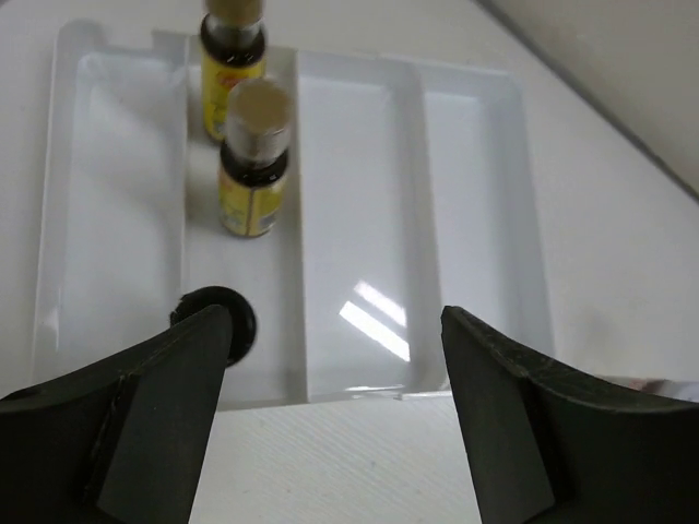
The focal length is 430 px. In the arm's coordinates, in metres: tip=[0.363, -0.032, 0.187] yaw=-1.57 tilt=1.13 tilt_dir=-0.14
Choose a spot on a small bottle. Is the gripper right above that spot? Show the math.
Small bottle: pixel (232, 35)
Where the gripper would land: (275, 341)
Gap right in the image ≈ -0.042 m
Gap up in the image ≈ 0.148 m
Image right, in the arm's axes = (cos(yaw), sin(yaw)) = (cos(-1.57), sin(-1.57)) = (0.001, -1.000)
Image up, in the arm's axes = (-sin(yaw), cos(yaw)) = (1.000, 0.001)
Move = gap right × image right + gap up × image up = -0.042 × (0.001, -1.000) + 0.148 × (1.000, 0.001) = (0.148, 0.042) m
Target = tip + move = (0.363, -0.032) + (0.148, 0.042) = (0.511, 0.010) m
Length of the move = √(0.148² + 0.042²) = 0.154 m
Lined up (within 0.02 m)? 0.154 ≥ 0.02, so no
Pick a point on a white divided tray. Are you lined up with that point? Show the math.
White divided tray: pixel (409, 217)
Where the gripper would land: (275, 341)
Gap right in the image ≈ 0.108 m
Gap up in the image ≈ 0.104 m
Image right, in the arm's axes = (cos(yaw), sin(yaw)) = (cos(-1.57), sin(-1.57)) = (0.001, -1.000)
Image up, in the arm's axes = (-sin(yaw), cos(yaw)) = (1.000, 0.001)
Move = gap right × image right + gap up × image up = 0.108 × (0.001, -1.000) + 0.104 × (1.000, 0.001) = (0.104, -0.108) m
Target = tip + move = (0.363, -0.032) + (0.104, -0.108) = (0.467, -0.140) m
Length of the move = √(0.104² + (-0.108)²) = 0.150 m
Lined up (within 0.02 m)? 0.150 ≥ 0.02, so no
